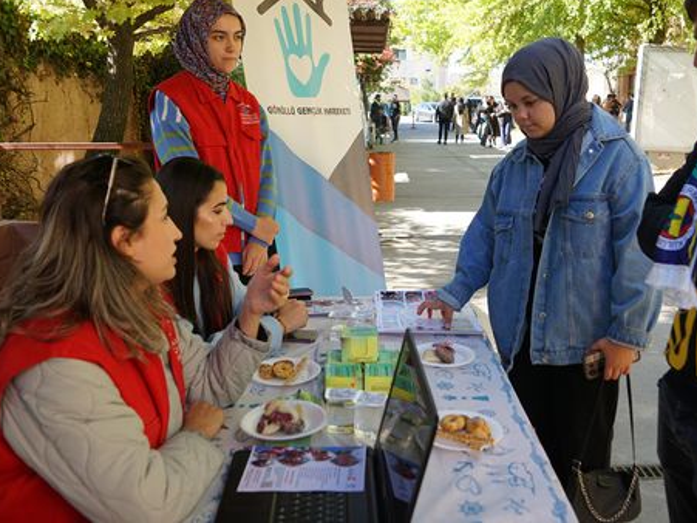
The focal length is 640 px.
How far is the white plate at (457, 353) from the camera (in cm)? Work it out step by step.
Edge pixels: (419, 354), (475, 354)
Physical size ≈ 18.3 cm
Size in pixels = 475 - 419 = 56 px
Distance from the camera = focal length × physical size / size in pixels = 640 × 18.3 / 56 = 209.1 cm
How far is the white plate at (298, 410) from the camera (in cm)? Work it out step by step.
Edge pixels: (240, 420), (327, 420)
Physical size ≈ 22.0 cm
Size in pixels = 327 - 240 = 87 px
Distance from the camera = focal length × physical size / size in pixels = 640 × 22.0 / 87 = 161.8 cm
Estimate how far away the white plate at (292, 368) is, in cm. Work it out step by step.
Edge pixels: (256, 371), (320, 371)
Physical size ≈ 19.3 cm
Size in pixels = 320 - 256 = 64 px
Distance from the camera = focal length × physical size / size in pixels = 640 × 19.3 / 64 = 193.0 cm
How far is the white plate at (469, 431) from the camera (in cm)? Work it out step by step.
Edge pixels: (437, 428), (503, 435)
Physical size ≈ 15.9 cm
Size in pixels = √((503 - 437)² + (435 - 428)²) = 66 px
Distance from the camera = focal length × physical size / size in pixels = 640 × 15.9 / 66 = 154.2 cm
